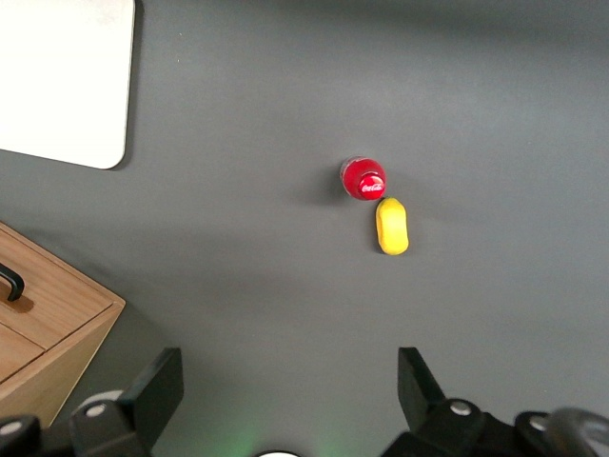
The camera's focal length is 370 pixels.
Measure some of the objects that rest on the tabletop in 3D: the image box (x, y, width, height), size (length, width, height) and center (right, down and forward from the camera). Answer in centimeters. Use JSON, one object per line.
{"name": "red Coca-Cola bottle", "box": [340, 156, 46, 44], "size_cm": [4.5, 3.9, 17.8], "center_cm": [6.8, -6.9, 46.1]}

